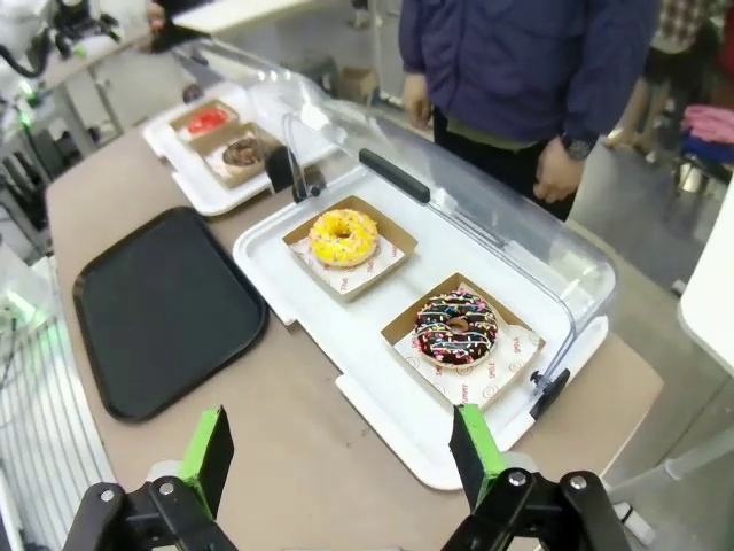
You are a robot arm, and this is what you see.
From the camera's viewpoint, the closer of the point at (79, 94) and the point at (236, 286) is the point at (236, 286).
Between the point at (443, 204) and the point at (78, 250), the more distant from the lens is the point at (78, 250).
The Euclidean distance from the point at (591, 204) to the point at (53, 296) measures 2010 mm.
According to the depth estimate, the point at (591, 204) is 1694 mm from the camera.
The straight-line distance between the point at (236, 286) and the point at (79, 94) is 2760 mm.
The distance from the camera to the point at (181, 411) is 463 mm.
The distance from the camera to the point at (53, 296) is 740 mm.
